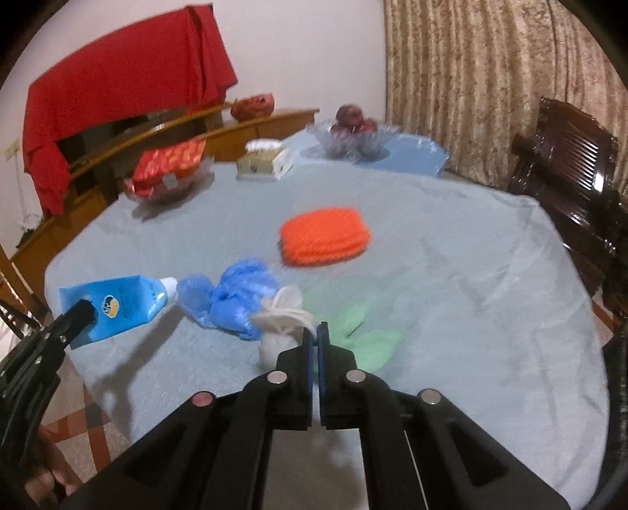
In this photo, of the green glove near (365, 337) and the blue tube near (122, 302), the one closer to the camera is the blue tube.
In this photo, of the white wad near (285, 320) and pixel (235, 196), the one closer to the camera is the white wad near (285, 320).
In this photo, of pixel (495, 272) and pixel (226, 236), the one closer to the camera is pixel (495, 272).
In this photo, of pixel (318, 204) and pixel (280, 248), the one closer to the camera is pixel (280, 248).
In this photo, of pixel (299, 203) and pixel (207, 188), the one closer to the camera is pixel (299, 203).
The direct distance between pixel (299, 203) and the green glove near (365, 337) works out to 11.5 inches.
